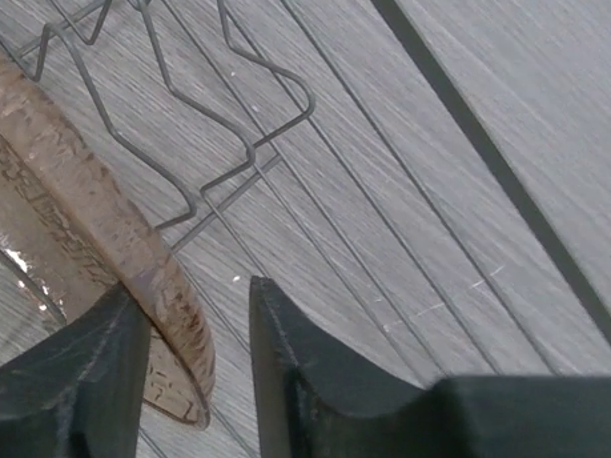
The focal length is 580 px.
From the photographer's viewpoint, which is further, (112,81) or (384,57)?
(384,57)

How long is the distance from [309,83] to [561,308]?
222 mm

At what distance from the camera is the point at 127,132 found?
0.892 ft

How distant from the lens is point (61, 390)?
68 millimetres

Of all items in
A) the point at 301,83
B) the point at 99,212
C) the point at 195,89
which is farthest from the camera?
the point at 301,83

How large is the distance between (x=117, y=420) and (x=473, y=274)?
12.29 inches

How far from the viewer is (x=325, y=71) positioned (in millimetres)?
332

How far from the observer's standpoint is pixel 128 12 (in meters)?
0.277

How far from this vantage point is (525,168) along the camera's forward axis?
400 mm

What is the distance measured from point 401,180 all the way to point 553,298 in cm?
13.5

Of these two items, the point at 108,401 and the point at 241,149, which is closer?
the point at 108,401

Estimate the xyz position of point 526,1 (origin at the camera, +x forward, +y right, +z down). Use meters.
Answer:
(0.417, 0.147, -0.155)

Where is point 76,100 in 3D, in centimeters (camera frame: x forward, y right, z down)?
(26.1, -11.0, -6.2)

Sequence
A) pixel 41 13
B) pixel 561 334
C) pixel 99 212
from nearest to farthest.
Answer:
pixel 99 212
pixel 41 13
pixel 561 334

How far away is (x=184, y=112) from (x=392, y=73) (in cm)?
13.5

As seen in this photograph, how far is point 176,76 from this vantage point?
11.31 inches

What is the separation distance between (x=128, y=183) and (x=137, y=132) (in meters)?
0.026

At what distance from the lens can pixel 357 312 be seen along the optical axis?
0.327m

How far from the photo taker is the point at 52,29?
0.835 ft

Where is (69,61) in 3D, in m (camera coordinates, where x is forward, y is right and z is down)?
(0.261, -0.113, -0.081)

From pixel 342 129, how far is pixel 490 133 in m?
0.110

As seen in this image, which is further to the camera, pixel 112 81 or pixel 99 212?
pixel 112 81

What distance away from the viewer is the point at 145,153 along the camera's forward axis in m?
0.276
